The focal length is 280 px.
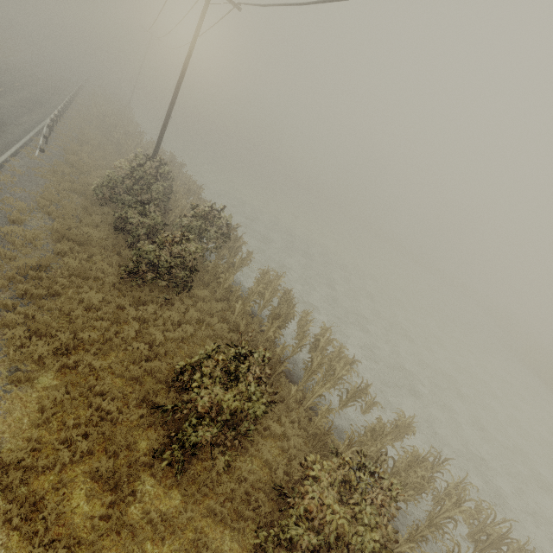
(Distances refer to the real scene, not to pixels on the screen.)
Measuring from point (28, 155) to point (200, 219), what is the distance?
37.7 ft

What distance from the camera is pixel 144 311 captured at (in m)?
10.2

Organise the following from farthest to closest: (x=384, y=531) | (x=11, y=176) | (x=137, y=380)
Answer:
(x=11, y=176), (x=137, y=380), (x=384, y=531)

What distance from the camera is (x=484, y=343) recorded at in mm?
32438

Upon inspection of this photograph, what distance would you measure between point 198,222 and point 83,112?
29983 mm

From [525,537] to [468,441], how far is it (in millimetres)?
3872

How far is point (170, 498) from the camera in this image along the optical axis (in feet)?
20.5

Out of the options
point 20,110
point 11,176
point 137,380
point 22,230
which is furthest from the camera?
point 20,110

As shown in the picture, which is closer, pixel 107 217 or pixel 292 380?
pixel 292 380

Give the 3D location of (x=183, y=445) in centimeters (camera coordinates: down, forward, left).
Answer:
(372, 609, 205)

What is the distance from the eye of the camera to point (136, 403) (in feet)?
24.2

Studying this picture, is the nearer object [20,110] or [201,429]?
[201,429]

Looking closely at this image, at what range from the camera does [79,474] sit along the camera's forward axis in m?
5.87

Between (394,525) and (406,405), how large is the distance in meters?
6.69

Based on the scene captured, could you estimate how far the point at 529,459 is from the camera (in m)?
15.8

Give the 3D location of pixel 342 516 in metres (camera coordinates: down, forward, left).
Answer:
(5.22, 6.02, -1.44)

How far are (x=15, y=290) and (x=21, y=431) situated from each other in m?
4.67

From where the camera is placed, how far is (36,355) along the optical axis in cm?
694

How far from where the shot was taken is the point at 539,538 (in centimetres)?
1099

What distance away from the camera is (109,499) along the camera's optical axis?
18.2ft

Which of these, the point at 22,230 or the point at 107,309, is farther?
the point at 22,230

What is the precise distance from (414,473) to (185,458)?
7.58 m

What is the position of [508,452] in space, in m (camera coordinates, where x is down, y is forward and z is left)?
(9.72, 15.29, -12.83)
